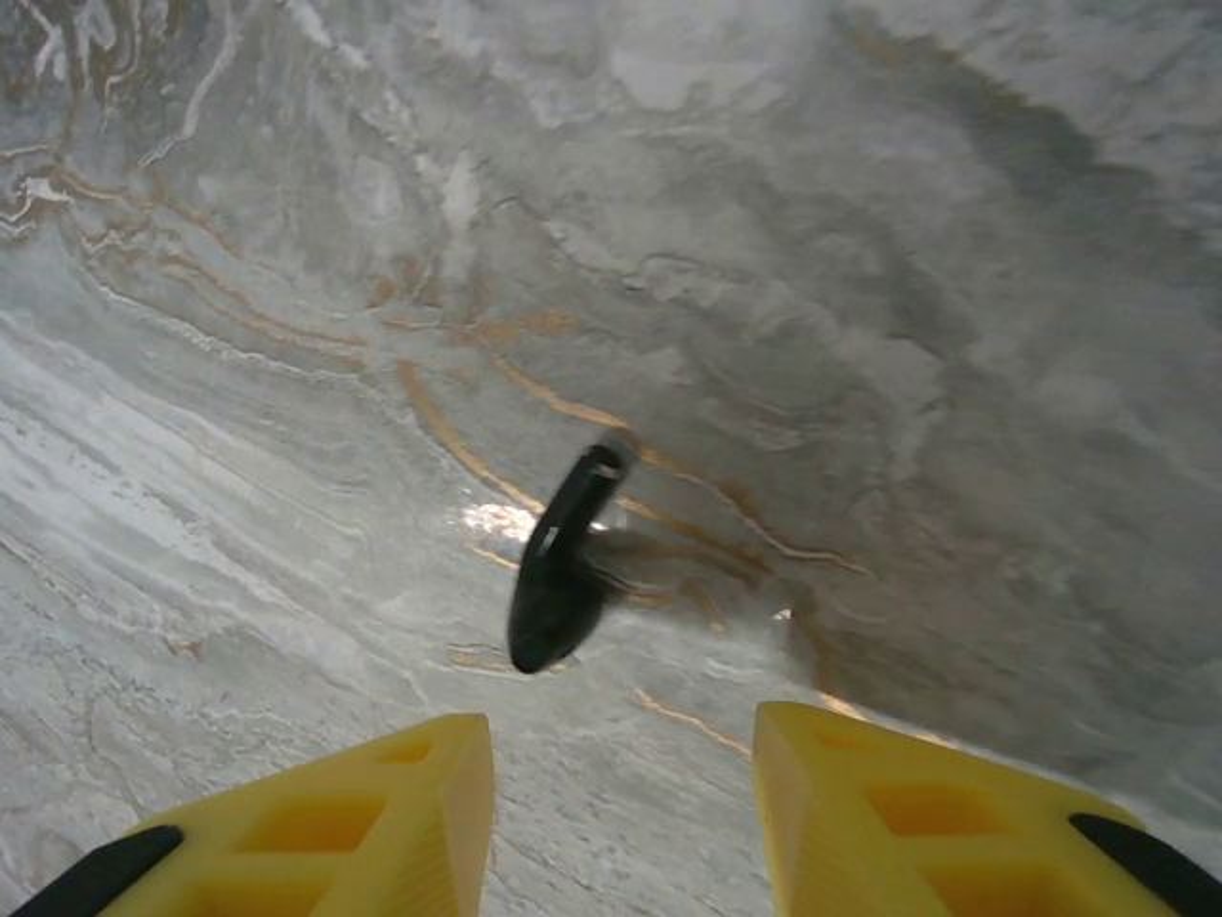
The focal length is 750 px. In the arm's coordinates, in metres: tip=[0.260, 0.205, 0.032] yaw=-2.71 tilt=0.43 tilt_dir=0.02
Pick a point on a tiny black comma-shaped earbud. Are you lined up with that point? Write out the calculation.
Tiny black comma-shaped earbud: at (566, 562)
Spot straight below the gripper: (671, 664)
Error right in the image ≈ -0.015 m
Error up in the image ≈ 0.016 m
Image right, in the arm's axes = (cos(yaw), sin(yaw)) = (cos(-2.71), sin(-2.71)) = (-0.908, -0.418)
Image up, in the arm's axes = (-sin(yaw), cos(yaw)) = (0.418, -0.908)
Move = error right × image right + error up × image up = -0.015 × (-0.908, -0.418) + 0.016 × (0.418, -0.908) = (0.020, -0.008) m
Goal = tip + move = (0.260, 0.205) + (0.020, -0.008) = (0.280, 0.197) m
Length of the move = √(0.020² + (-0.008)²) = 0.022 m
Lined up (within 0.02 m)? 0.022 ≥ 0.02, so no
